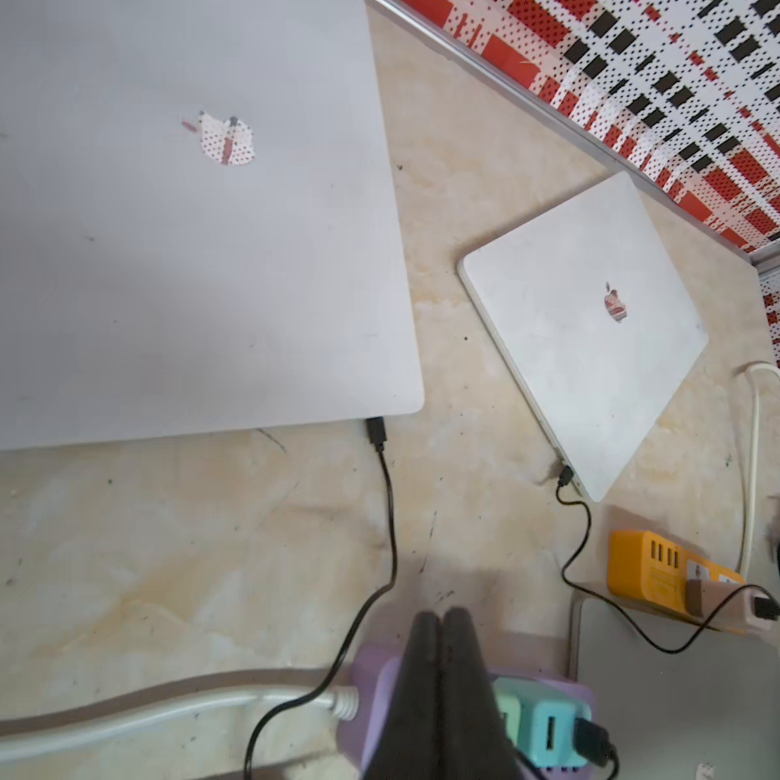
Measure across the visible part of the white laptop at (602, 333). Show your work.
Actual size: about 21.1 cm
Edges: (538, 216), (653, 425)
Apparent size = sqrt((653 - 538)^2 + (425 - 216)^2) = 239 px
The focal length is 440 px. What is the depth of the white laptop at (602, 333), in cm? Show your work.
Depth = focal length * actual size / apparent size = 440 * 21.1 / 239 = 38.8 cm
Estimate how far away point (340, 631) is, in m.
0.235
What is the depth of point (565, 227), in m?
0.410
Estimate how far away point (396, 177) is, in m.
0.327
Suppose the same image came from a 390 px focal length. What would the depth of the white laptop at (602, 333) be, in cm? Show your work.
Depth = focal length * actual size / apparent size = 390 * 21.1 / 239 = 34.4 cm
